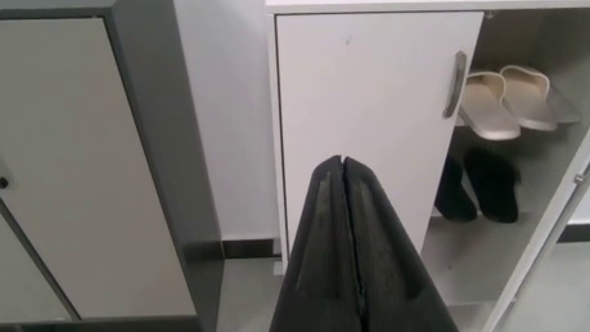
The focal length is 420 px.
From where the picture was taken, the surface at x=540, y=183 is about thirty-four inches away.
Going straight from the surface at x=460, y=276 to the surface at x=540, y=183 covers twelve inches.
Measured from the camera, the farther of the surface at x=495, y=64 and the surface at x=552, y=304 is the surface at x=552, y=304.
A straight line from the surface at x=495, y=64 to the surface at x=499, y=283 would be twenty-one inches long.
